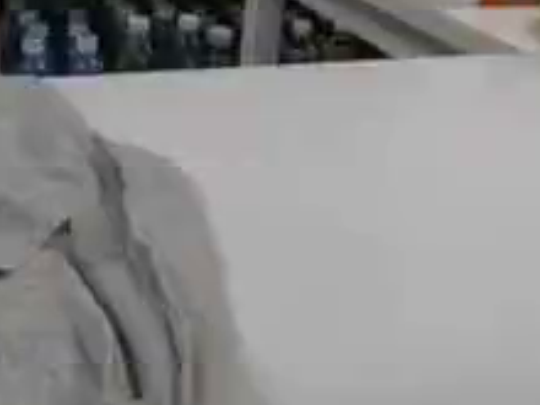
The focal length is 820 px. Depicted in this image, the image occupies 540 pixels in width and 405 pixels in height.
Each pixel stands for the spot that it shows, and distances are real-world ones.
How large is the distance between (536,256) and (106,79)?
25.6cm

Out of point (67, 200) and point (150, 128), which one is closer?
point (67, 200)

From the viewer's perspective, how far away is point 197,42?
130.0 cm

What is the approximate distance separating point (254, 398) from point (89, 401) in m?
0.053

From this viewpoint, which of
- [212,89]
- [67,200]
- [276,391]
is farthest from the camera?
[212,89]

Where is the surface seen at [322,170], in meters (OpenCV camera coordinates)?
(0.024, -0.015, 0.400)

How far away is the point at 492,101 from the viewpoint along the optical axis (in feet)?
1.679

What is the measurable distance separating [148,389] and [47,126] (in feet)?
0.628

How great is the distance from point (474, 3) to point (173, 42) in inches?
25.19

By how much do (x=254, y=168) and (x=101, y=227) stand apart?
99mm

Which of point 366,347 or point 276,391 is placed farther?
point 366,347

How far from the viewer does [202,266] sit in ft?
1.003

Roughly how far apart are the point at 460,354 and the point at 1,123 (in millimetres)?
243

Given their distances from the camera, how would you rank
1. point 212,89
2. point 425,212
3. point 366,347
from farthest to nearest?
1. point 212,89
2. point 425,212
3. point 366,347

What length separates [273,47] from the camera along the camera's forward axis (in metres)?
1.136

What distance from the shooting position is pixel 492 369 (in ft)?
0.908

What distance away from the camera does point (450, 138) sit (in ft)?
1.486

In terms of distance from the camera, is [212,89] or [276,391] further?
[212,89]

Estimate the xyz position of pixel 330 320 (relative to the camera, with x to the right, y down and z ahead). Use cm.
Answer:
(2.0, 4.2, 28.9)

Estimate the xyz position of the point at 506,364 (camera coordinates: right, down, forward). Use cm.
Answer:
(7.8, 5.5, 28.1)

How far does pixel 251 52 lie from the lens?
1134mm

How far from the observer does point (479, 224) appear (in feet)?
1.210

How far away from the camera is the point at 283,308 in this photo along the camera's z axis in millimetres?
293
